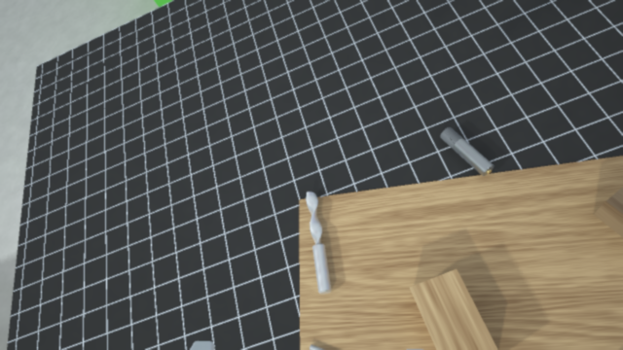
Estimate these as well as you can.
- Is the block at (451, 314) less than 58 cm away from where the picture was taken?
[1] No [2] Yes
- [2]
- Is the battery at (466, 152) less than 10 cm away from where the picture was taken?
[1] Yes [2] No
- [2]
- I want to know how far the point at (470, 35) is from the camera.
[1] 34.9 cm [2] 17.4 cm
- [1]
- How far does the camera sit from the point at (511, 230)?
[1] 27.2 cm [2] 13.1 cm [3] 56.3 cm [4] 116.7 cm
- [1]
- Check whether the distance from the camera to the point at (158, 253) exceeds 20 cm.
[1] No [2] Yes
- [2]
